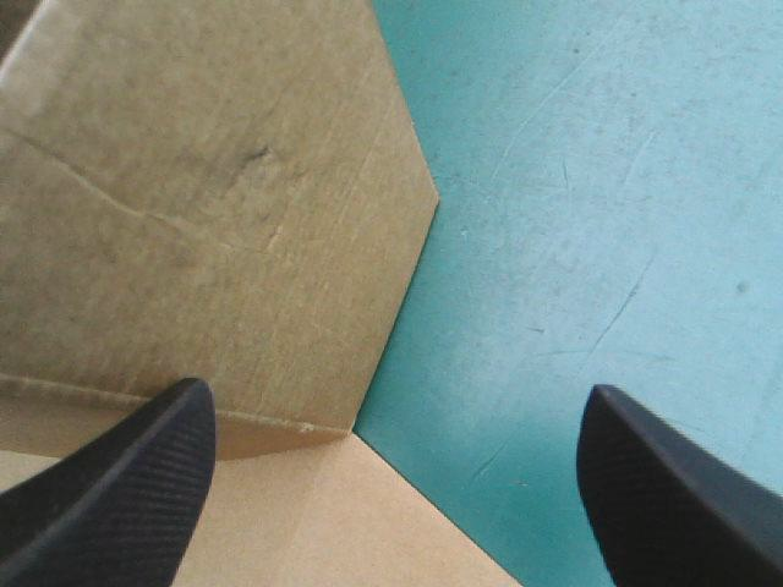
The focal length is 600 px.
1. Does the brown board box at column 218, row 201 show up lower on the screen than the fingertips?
No.
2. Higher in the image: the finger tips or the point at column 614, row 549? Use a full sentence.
The finger tips are higher in the image.
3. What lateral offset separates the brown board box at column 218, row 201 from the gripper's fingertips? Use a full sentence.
Lining my fingers up with the brown board box at column 218, row 201 takes a sideways move of 0.034m left.
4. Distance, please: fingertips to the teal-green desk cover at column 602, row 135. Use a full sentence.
Measured from the fingertips, the teal-green desk cover at column 602, row 135 is 0.175m away.
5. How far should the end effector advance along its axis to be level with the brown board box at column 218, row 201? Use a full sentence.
For the fingertips to be even with the brown board box at column 218, row 201, the arm must advance 0.009m.
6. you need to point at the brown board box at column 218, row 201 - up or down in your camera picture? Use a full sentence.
In the gripper's camera frame, the direction toward the brown board box at column 218, row 201 is up.
